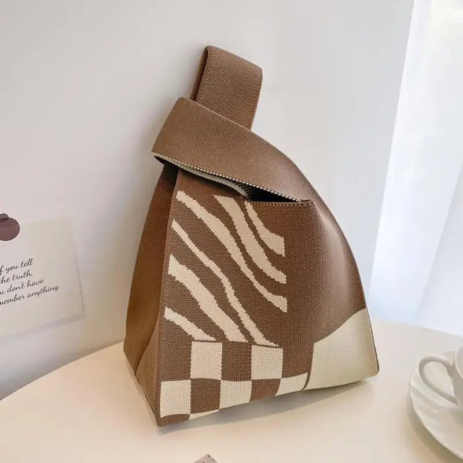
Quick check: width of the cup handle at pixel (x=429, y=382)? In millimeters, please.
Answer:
Roughly 31 mm.
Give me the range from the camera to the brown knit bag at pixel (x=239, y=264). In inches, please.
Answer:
Roughly 29.3 in.
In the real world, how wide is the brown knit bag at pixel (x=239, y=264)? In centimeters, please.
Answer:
Roughly 19.9 cm.
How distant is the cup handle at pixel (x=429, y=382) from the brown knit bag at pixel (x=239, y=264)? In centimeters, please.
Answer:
Roughly 21.2 cm.
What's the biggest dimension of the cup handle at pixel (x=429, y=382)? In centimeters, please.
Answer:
Roughly 5.0 cm.
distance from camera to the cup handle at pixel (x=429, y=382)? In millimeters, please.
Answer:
Roughly 763 mm.
